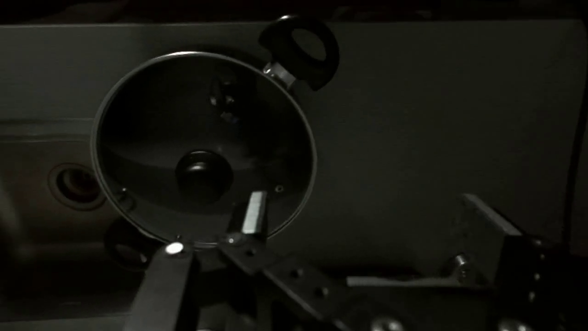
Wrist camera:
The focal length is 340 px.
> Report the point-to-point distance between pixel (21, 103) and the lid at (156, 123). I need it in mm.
175 mm
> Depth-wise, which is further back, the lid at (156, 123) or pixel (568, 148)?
pixel (568, 148)
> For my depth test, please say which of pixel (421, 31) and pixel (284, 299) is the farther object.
pixel (421, 31)
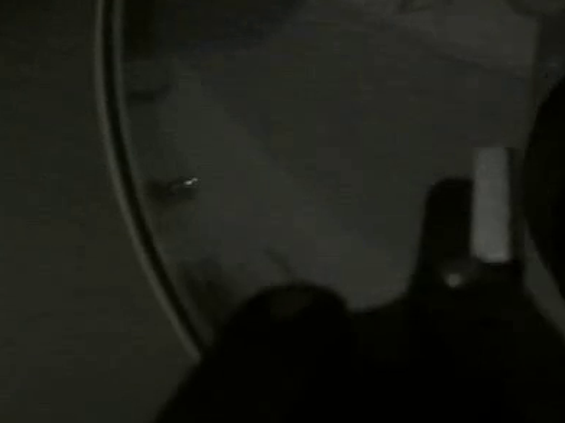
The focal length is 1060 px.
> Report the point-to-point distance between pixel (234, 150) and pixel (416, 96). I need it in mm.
44 mm
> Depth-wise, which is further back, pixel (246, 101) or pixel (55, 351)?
pixel (55, 351)
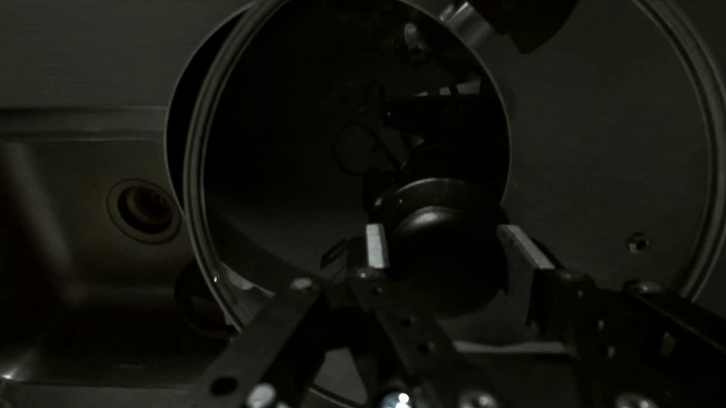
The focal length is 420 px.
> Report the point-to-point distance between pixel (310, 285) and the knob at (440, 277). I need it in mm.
65 mm
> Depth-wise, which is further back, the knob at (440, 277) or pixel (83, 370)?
pixel (83, 370)
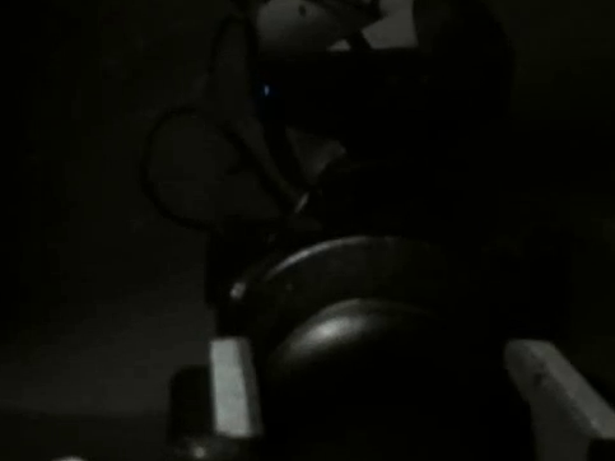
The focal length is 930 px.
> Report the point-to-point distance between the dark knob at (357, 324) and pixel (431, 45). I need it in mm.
116 mm
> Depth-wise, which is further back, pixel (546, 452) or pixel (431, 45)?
pixel (431, 45)
